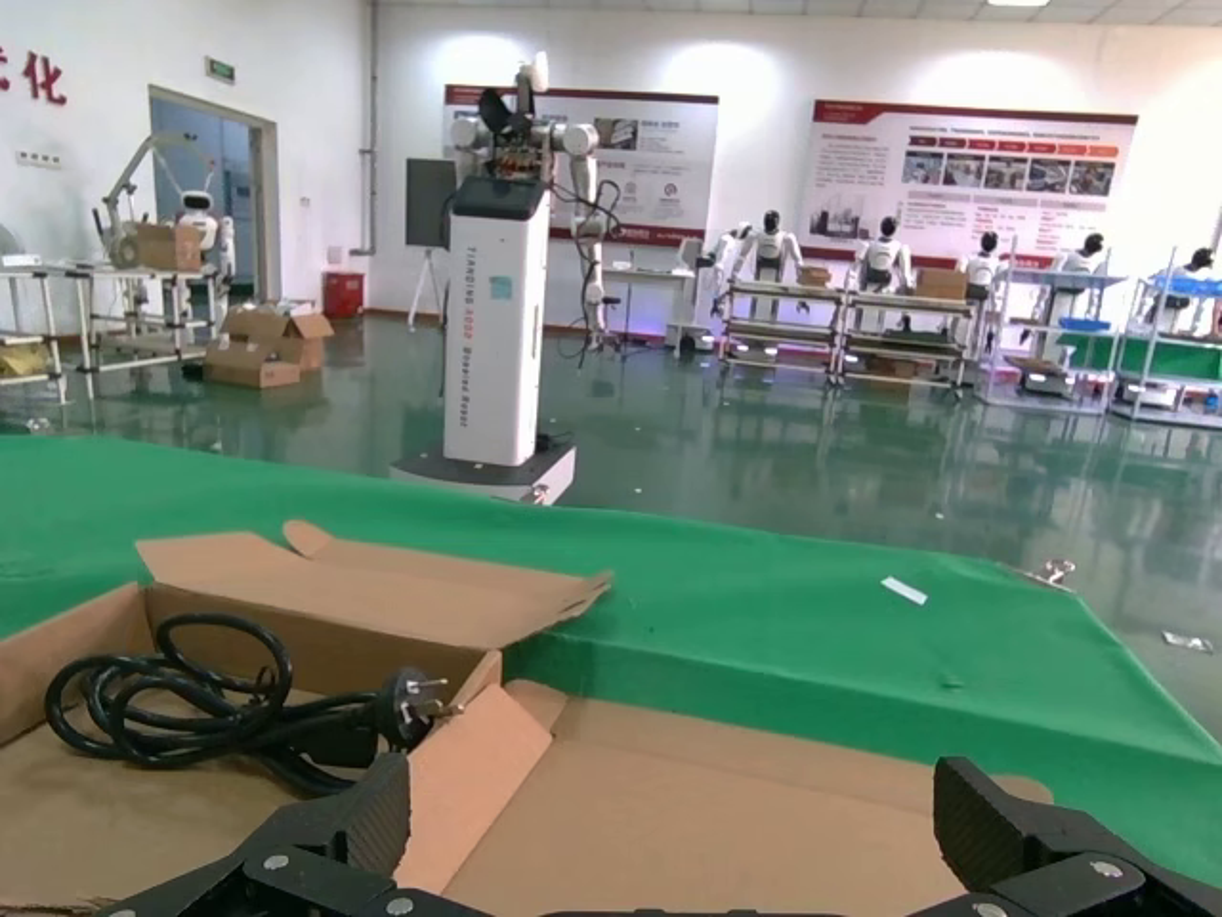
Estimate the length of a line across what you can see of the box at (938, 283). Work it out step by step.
Real size ≈ 33.1 cm
Edge pixels: (920, 282), (965, 286)
Apparent size = √((965 - 920)² + (286 - 282)²) = 45 px
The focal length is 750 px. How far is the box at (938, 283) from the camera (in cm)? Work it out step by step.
Distance from the camera = focal length × real size / apparent size = 750 × 33.1 / 45 = 551.7 cm
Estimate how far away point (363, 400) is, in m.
4.514
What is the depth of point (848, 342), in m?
5.807
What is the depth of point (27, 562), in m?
0.611
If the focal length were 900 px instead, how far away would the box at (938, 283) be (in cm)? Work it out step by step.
Distance from the camera = focal length × real size / apparent size = 900 × 33.1 / 45 = 662.0 cm
